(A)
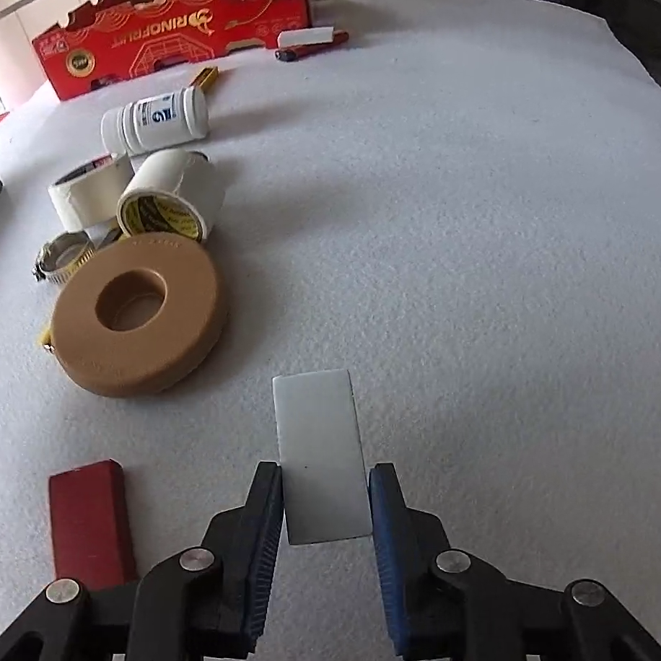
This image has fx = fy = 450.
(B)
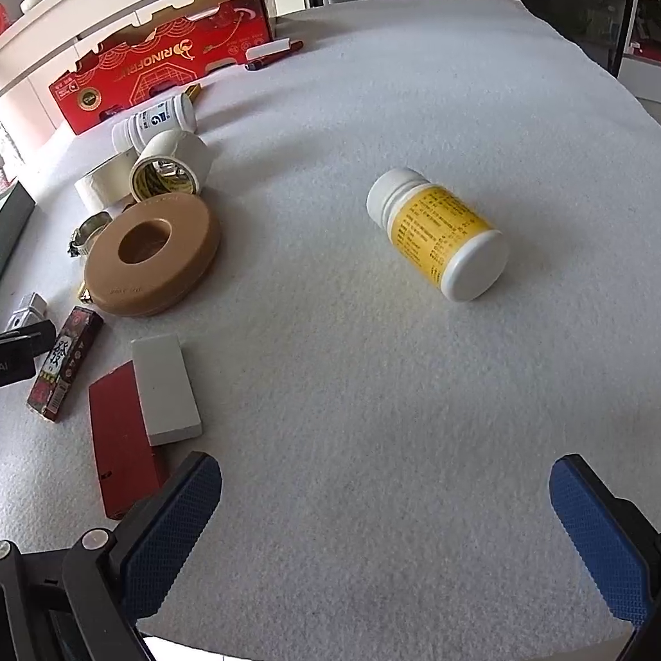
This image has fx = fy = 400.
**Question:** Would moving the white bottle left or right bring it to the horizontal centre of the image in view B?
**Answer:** left

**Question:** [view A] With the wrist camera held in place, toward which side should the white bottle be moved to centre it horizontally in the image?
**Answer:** right

